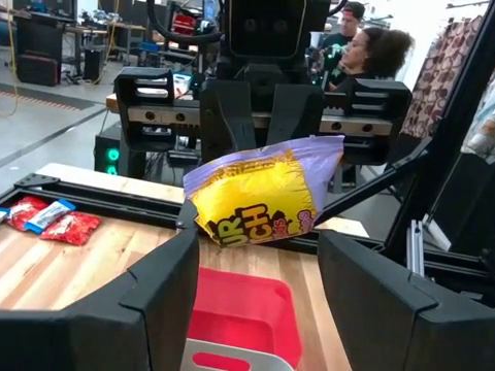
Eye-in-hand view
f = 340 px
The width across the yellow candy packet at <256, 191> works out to 38 millimeters.
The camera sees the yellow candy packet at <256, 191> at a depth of 131 millimeters.
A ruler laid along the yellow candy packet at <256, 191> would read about 54 millimeters.
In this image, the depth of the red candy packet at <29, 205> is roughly 599 millimeters.
